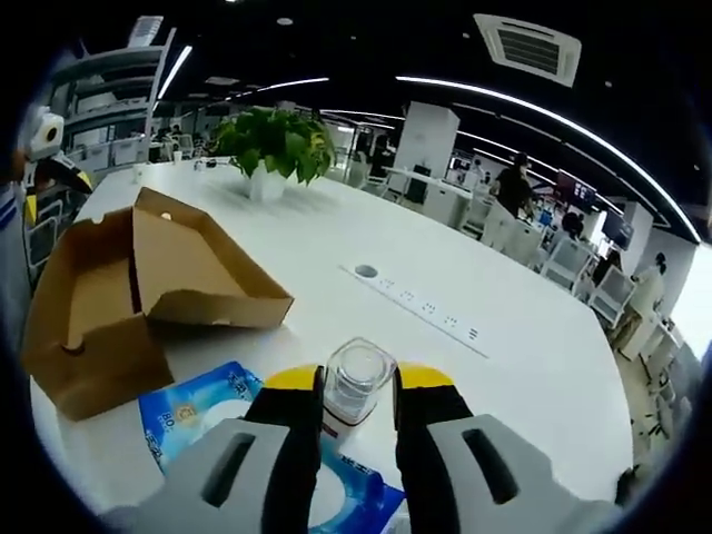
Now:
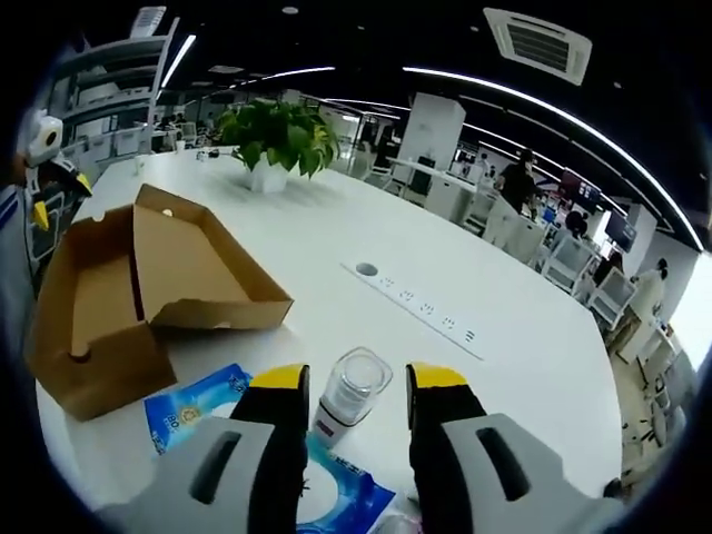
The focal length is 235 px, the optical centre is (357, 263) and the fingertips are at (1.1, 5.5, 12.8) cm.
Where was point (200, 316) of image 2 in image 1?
[199, 310]
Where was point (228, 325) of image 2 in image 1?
[227, 321]
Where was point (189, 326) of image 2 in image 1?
[187, 321]
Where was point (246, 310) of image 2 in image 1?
[245, 307]
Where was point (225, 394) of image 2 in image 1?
[224, 392]
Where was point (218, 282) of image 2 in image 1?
[217, 282]
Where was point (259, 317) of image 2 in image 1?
[259, 315]
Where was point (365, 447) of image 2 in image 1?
[370, 447]
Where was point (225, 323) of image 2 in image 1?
[224, 319]
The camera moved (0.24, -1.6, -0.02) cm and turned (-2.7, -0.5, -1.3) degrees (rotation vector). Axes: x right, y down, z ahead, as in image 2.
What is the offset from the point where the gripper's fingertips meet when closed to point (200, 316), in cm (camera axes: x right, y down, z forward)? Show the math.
Match in image 1: (199, 310)
Lens distortion: too large to triangulate
Depth ≈ 15.1 cm
Right of the camera ≈ -12.2 cm
Down from the camera ≈ 4.2 cm
Offset = (right, down, depth) - fingertips = (-12.2, 4.2, 15.1) - (1.1, 5.5, 12.8) = (-13.3, -1.3, 2.3) cm
Between the fingers? no
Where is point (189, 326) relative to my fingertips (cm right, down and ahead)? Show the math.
Match in image 1: (187, 321)
Lens distortion: too large to triangulate
Depth ≈ 14.7 cm
Right of the camera ≈ -13.3 cm
Down from the camera ≈ 5.0 cm
Offset = (right, down, depth) - fingertips = (-13.3, 5.0, 14.7) - (1.1, 5.5, 12.8) = (-14.4, -0.5, 1.9) cm
Between the fingers? no
